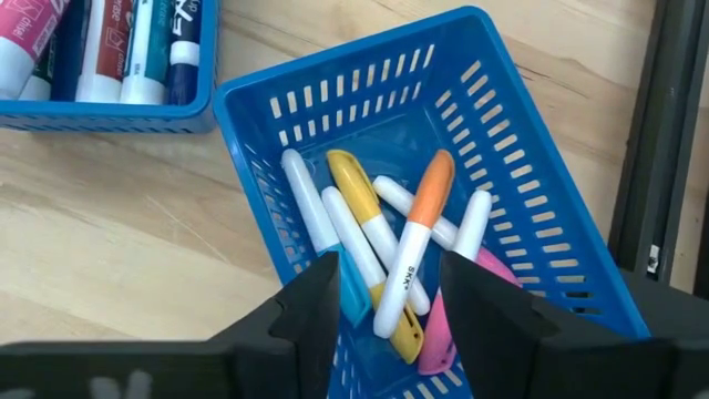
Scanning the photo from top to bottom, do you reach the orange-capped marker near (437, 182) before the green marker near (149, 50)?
No.
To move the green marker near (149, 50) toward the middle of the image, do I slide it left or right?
Right.
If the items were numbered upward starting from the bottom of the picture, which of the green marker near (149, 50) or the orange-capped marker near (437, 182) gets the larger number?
The green marker.
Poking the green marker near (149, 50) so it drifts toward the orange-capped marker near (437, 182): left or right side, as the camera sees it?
Left.
